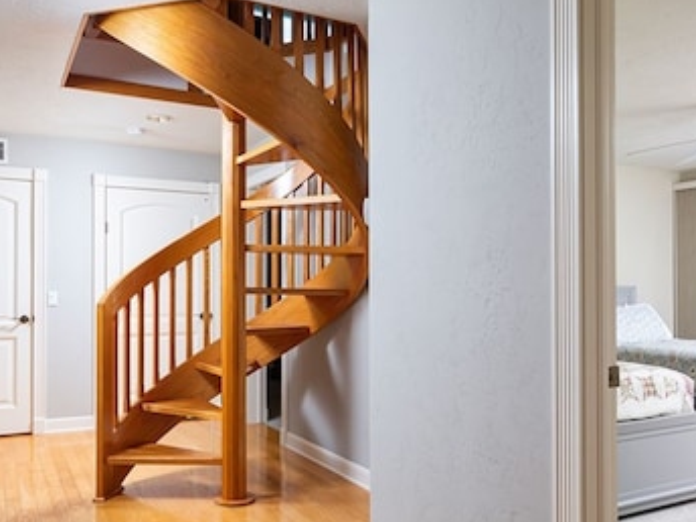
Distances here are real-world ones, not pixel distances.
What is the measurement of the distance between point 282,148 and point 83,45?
1.41 m

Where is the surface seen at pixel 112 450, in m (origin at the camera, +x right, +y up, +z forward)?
(-1.31, -1.05, 3.69)

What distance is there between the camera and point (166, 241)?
5.75 metres

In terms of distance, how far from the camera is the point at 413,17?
248cm

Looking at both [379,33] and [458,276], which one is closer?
[458,276]

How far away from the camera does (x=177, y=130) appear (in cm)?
510

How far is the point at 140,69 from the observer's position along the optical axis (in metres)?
3.99

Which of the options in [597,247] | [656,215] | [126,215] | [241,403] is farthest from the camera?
[656,215]

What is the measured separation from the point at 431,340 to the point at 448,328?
0.11 meters

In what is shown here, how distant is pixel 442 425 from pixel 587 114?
113 cm

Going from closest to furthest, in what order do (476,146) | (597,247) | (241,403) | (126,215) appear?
1. (597,247)
2. (476,146)
3. (241,403)
4. (126,215)

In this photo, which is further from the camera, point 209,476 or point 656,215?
point 656,215

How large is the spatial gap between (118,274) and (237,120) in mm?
2519

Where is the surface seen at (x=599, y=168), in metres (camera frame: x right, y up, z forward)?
(0.65, 0.24, 1.78)

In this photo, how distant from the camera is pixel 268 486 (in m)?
3.89

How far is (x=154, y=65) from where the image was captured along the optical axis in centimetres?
394

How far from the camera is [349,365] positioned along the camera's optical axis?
4159mm

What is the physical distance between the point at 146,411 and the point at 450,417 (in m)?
2.17

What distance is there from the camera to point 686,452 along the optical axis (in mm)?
3693

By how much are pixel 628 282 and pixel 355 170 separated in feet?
14.8

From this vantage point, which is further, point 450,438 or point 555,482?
point 450,438

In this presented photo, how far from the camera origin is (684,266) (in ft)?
23.5

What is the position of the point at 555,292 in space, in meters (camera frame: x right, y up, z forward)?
(0.55, -0.08, 1.81)
